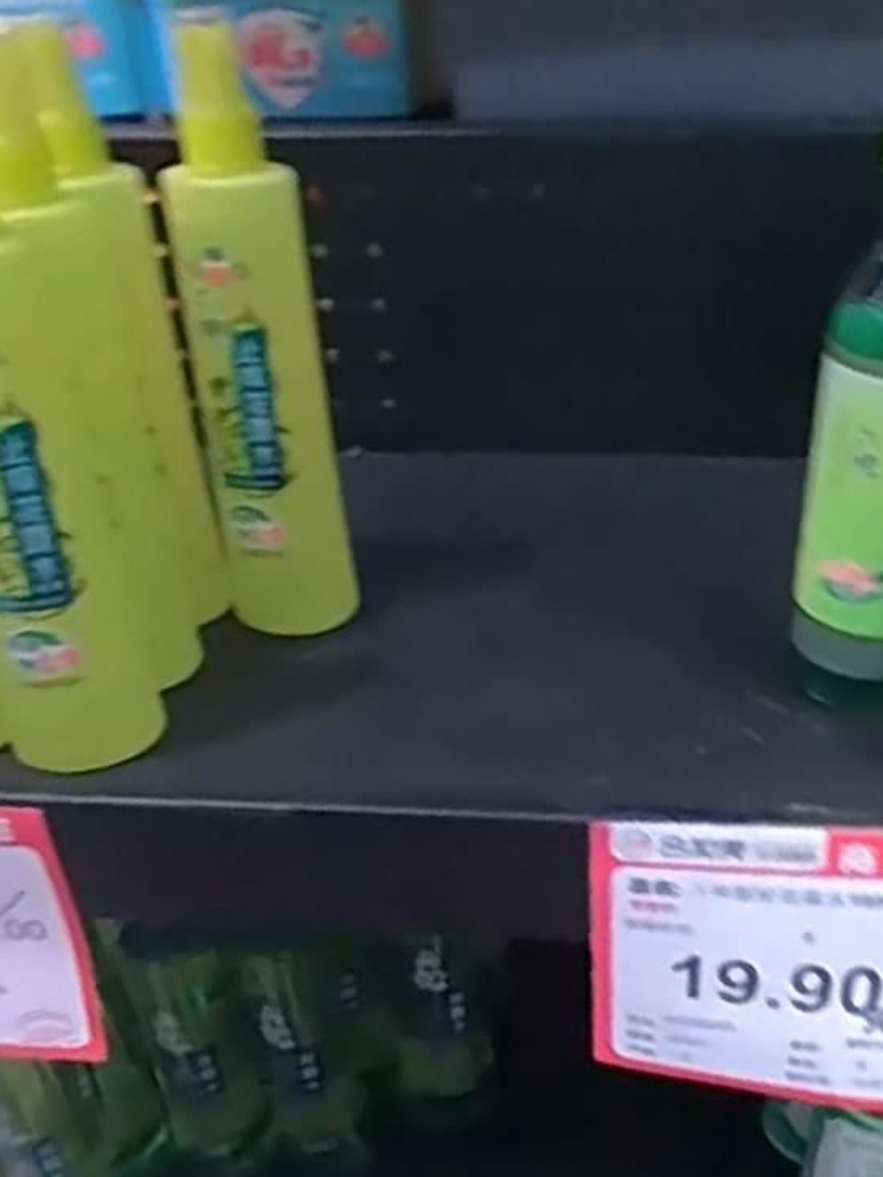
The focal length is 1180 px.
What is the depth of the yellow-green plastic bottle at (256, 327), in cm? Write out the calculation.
Opposite edges: (201, 19), (303, 635)
Actual size ≈ 21.3 cm
Apparent size = sqrt((303 - 201)^2 + (635 - 19)^2) = 624 px
Depth = focal length * actual size / apparent size = 1180 * 21.3 / 624 = 40.3 cm
